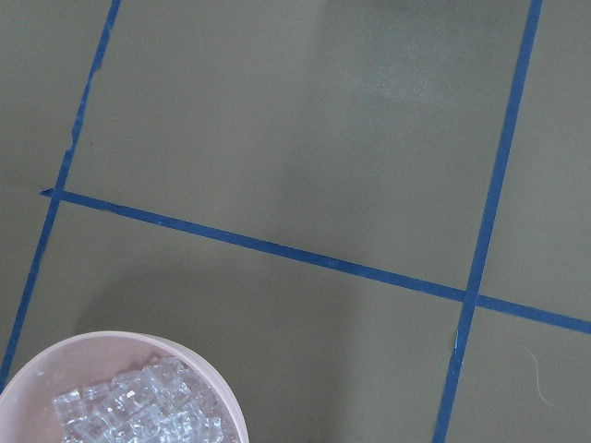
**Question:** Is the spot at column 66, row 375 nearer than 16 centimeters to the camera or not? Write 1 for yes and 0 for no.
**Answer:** 0

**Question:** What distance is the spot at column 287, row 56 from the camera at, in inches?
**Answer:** 16.3 inches

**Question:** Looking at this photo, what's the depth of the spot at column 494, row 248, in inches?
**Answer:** 14.6 inches

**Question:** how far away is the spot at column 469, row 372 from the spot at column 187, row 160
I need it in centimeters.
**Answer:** 31.9 centimeters

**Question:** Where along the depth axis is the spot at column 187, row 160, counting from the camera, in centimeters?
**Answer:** 41.4 centimeters

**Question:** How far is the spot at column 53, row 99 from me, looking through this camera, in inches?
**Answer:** 17.3 inches

